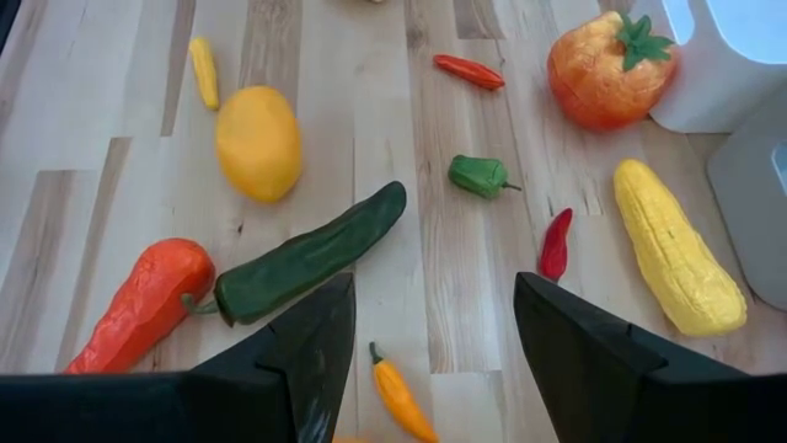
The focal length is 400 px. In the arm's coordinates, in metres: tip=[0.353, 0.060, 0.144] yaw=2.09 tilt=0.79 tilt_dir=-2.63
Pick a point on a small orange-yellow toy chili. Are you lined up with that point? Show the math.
Small orange-yellow toy chili: pixel (403, 400)
Spot straight below the gripper: (412, 354)
Offset right in the picture: about -0.006 m
Offset up in the picture: about -0.027 m
Picture right, in the arm's axes = (cos(yaw), sin(yaw)) = (cos(2.09), sin(2.09)) = (-0.496, 0.868)
Picture up, in the arm's axes = (-sin(yaw), cos(yaw)) = (-0.868, -0.496)
Move = offset right * picture right + offset up * picture up = -0.006 * (-0.496, 0.868) + (-0.027) * (-0.868, -0.496) = (0.026, 0.008) m
Goal = tip + move = (0.353, 0.060) + (0.026, 0.008) = (0.379, 0.068) m
Distance to move = sqrt(0.026^2 + 0.008^2) = 0.027 m
Lined up (within 0.02 m)? 0.027 >= 0.02, so no
